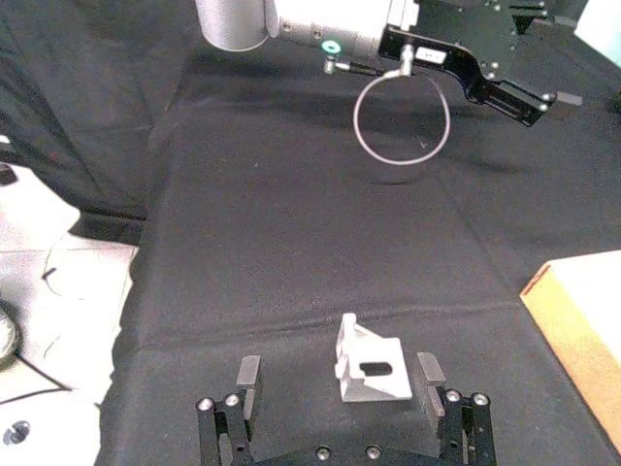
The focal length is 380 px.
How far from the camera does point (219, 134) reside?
0.371 meters

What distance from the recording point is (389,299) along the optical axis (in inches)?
10.32

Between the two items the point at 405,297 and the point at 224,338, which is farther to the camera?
the point at 405,297

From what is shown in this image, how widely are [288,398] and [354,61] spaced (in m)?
0.278

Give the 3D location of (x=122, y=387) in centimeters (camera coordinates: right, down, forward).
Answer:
(-10.7, 8.8, 21.7)

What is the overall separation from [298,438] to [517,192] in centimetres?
28.1

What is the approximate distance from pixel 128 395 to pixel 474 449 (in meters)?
0.182

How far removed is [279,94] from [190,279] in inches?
9.73

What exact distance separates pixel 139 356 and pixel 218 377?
50mm

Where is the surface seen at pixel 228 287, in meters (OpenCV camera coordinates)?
(-0.055, 0.037, 0.261)

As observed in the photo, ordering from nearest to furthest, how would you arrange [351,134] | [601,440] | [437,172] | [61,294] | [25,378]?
1. [601,440]
2. [437,172]
3. [351,134]
4. [25,378]
5. [61,294]

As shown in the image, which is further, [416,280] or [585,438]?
[416,280]

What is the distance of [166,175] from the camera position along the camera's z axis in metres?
0.335

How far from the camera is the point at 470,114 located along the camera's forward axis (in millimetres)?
424

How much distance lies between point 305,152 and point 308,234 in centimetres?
9.9

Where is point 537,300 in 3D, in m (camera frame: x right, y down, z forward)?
(0.152, 0.045, 0.253)

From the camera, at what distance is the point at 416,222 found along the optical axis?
31.0 centimetres

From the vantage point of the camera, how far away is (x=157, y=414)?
0.207m

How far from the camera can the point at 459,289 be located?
10.67 inches

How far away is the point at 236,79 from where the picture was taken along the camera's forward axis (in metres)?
0.437

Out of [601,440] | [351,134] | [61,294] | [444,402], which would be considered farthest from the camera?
[61,294]

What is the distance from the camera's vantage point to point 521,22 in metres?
0.299

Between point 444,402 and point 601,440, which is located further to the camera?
point 601,440
